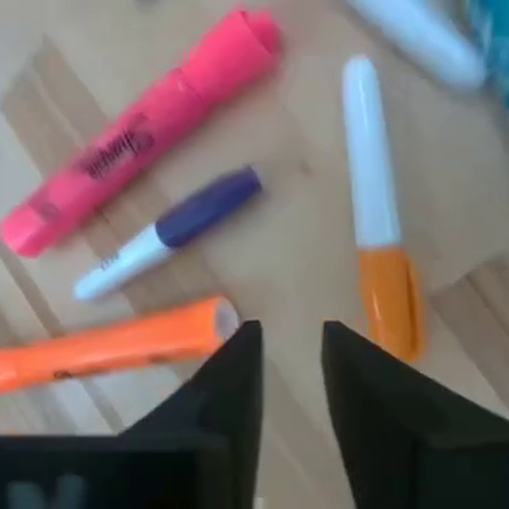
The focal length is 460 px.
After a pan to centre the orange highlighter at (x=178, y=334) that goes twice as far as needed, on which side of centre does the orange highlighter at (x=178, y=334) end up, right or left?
Right.
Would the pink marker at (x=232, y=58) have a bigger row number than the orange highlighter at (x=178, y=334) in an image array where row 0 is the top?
No.
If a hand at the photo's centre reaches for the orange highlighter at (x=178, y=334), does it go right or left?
Left.
